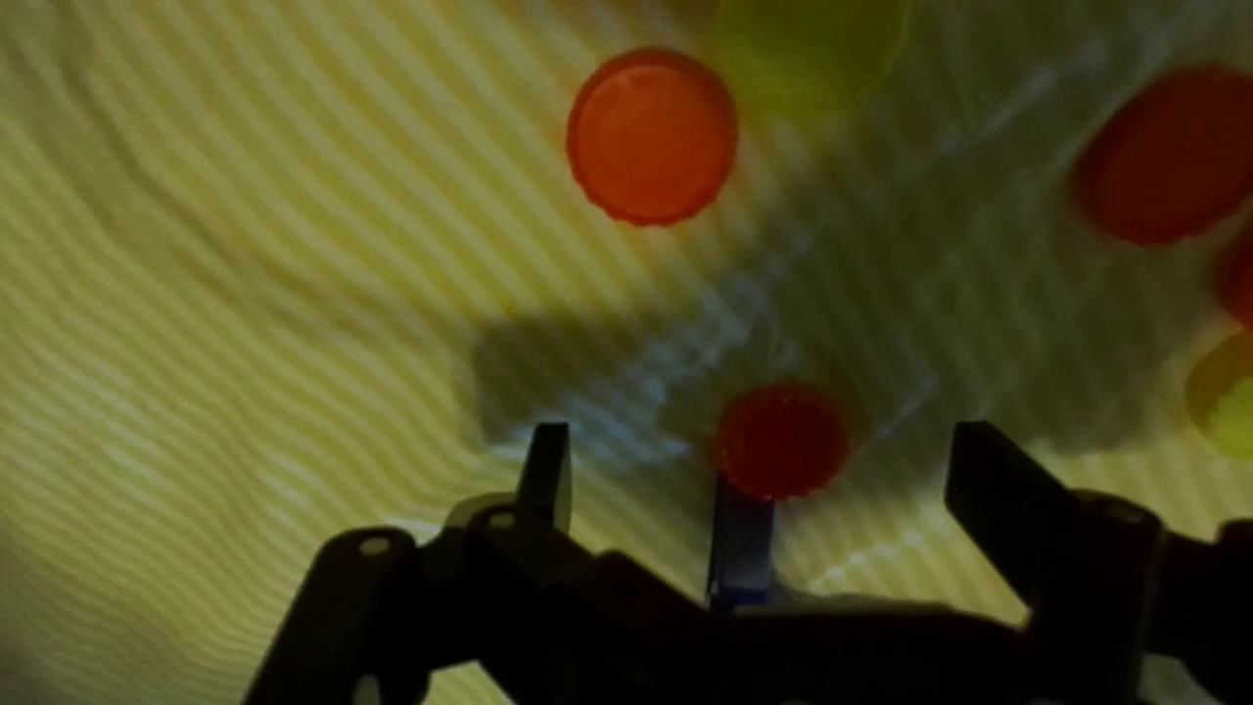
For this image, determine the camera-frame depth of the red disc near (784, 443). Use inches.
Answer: 6.7 inches
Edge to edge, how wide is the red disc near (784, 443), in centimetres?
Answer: 3.2 centimetres
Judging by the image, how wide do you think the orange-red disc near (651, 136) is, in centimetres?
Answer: 3.2 centimetres
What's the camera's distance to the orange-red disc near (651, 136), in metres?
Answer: 0.134 metres
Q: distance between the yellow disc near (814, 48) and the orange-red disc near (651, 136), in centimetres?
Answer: 3.2 centimetres
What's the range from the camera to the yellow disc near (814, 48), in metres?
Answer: 0.123 metres
